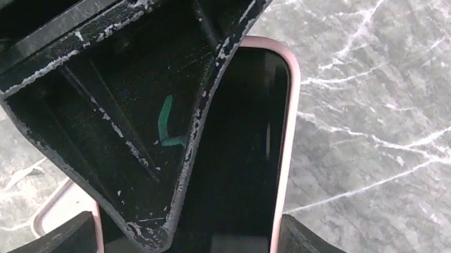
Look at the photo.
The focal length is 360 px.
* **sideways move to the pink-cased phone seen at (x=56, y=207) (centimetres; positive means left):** +11.8
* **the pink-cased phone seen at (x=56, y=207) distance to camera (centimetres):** 30.6
